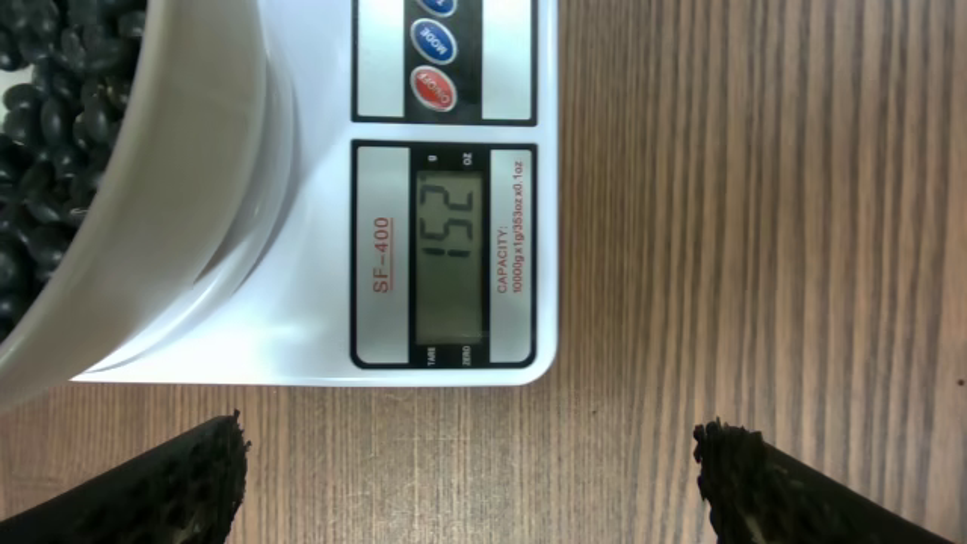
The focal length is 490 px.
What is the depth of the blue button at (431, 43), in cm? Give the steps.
Physical span ≈ 1.1 cm
Endpoints: (421, 54), (447, 28)
Apparent span = sqrt((447 - 421)^2 + (54 - 28)^2) = 37 px
Depth = focal length * physical span / apparent span = 490 * 1.1 / 37 = 14.6 cm
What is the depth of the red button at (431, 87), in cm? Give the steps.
Physical span ≈ 1.6 cm
Endpoints: (414, 70), (453, 108)
Apparent span = sqrt((453 - 414)^2 + (108 - 70)^2) = 54 px
Depth = focal length * physical span / apparent span = 490 * 1.6 / 54 = 14.5 cm
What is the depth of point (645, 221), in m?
0.165
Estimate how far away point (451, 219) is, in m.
0.148
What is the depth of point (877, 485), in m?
0.163
